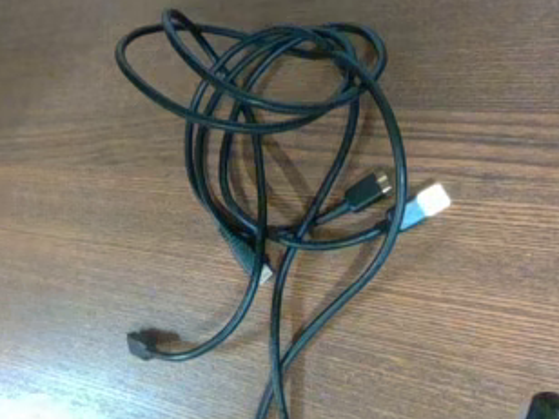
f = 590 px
Of the point at column 135, row 113 and the point at column 427, row 124, the one farther from the camera is the point at column 135, row 113.
Out of the point at column 53, row 11 and the point at column 95, row 182, closest to the camera is the point at column 95, row 182.
The point at column 414, row 193 has a depth from the camera of 13.3 inches.
Measured from the camera, the point at column 345, row 95 is 13.3 inches away.
The 3D distance between the point at column 427, row 124 and the point at column 189, row 227 comes to 6.7 inches.
The point at column 189, row 227 appears at a camera distance of 16.0 inches.
